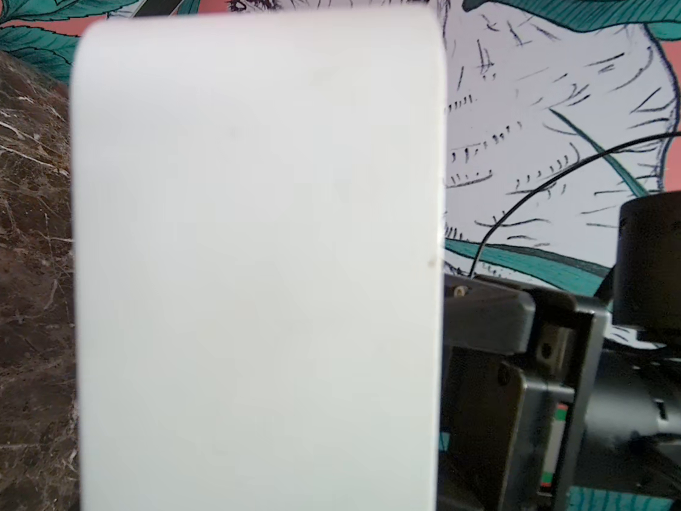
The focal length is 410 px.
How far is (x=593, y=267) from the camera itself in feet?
1.689

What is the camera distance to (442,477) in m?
0.160

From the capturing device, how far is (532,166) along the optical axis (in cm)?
53.0

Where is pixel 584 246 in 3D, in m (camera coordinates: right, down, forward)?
(0.253, -0.009, 0.516)

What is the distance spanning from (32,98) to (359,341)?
653 mm

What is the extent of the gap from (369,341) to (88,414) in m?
0.046

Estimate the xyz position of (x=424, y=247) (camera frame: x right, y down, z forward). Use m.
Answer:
(0.012, -0.001, 0.066)

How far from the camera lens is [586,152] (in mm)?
520

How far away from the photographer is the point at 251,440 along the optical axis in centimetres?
6.3

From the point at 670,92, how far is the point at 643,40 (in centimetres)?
5.9

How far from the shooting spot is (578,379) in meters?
0.163

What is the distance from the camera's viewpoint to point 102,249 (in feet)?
0.180

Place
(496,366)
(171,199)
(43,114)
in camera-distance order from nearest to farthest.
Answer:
(171,199)
(496,366)
(43,114)

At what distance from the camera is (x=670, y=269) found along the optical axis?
203mm

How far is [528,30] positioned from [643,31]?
10.3 cm

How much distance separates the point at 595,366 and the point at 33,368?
14.27 inches

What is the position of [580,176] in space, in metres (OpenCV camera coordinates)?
(0.250, -0.080, 0.521)

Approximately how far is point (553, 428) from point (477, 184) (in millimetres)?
410

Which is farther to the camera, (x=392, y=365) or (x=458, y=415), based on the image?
(x=458, y=415)

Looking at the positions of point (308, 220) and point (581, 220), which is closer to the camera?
point (308, 220)

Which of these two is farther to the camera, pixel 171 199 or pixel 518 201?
pixel 518 201

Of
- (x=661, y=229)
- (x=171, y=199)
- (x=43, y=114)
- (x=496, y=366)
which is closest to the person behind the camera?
(x=171, y=199)

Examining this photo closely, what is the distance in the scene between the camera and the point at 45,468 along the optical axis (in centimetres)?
25.5
